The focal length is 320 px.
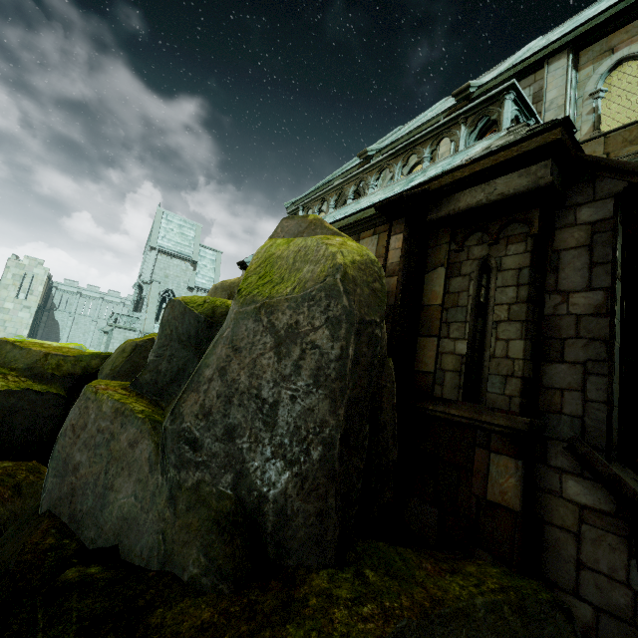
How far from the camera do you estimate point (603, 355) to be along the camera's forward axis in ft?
13.7

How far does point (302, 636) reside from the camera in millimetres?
2018

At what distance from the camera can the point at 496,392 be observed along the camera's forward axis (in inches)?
188

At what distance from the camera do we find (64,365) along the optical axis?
677 cm

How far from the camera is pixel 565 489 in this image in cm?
414

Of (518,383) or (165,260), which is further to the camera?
(165,260)

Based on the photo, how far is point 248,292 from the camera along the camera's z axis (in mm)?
3352

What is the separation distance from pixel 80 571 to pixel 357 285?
330 cm

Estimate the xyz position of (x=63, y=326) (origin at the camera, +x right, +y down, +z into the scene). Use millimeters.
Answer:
(-48369, 1414, 60344)

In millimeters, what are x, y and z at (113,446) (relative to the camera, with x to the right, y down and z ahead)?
(-2173, 1342, 3367)

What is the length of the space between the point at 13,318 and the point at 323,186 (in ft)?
179

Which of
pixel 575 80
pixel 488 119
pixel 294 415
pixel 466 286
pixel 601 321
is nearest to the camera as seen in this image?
pixel 294 415

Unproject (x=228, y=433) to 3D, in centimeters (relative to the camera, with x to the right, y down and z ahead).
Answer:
(-82, 104, 291)

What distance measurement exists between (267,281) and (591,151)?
8651 mm

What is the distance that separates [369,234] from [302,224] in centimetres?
247

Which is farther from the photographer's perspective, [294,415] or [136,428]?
[136,428]

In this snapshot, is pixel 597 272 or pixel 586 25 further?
pixel 586 25

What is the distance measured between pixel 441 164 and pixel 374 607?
7908 millimetres

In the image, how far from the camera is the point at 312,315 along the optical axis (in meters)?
2.93

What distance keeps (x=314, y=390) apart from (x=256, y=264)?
175cm

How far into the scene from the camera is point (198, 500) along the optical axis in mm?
2779

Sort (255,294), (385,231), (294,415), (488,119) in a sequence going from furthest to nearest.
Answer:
(488,119)
(385,231)
(255,294)
(294,415)

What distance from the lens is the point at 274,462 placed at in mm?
2762
